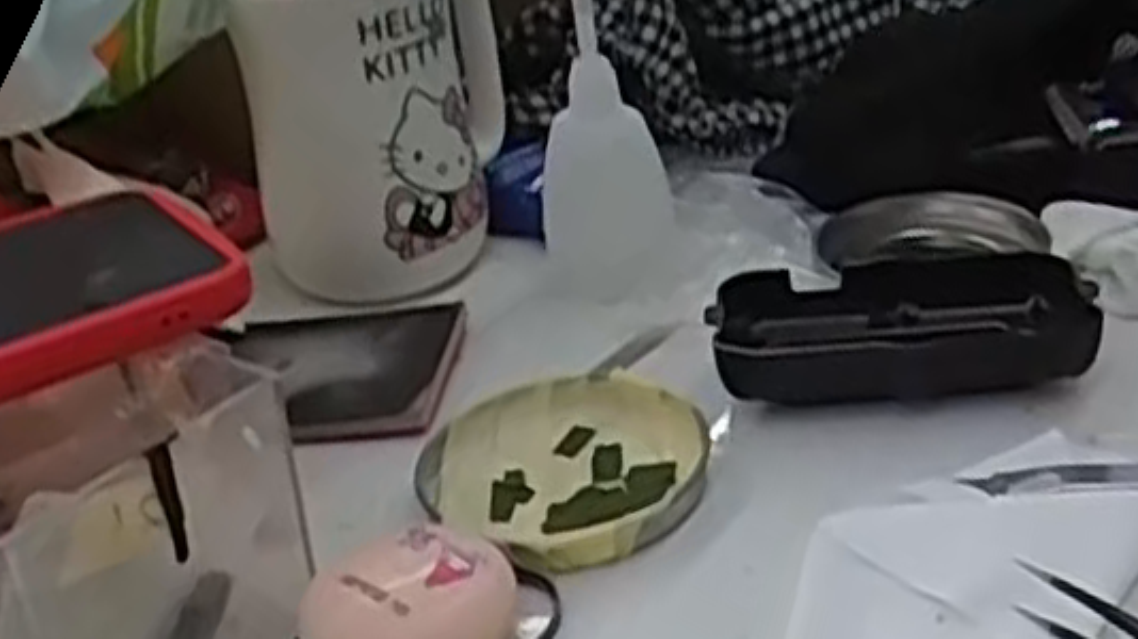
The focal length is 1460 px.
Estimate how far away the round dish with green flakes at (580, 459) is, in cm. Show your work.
Edge pixels: (414, 493), (711, 433)
True size ≈ 8.3 cm
Apparent size = √((711 - 414)² + (493 - 433)²) = 303 px
Depth = focal length · true size / apparent size = 1460 · 8.3 / 303 = 40.0 cm
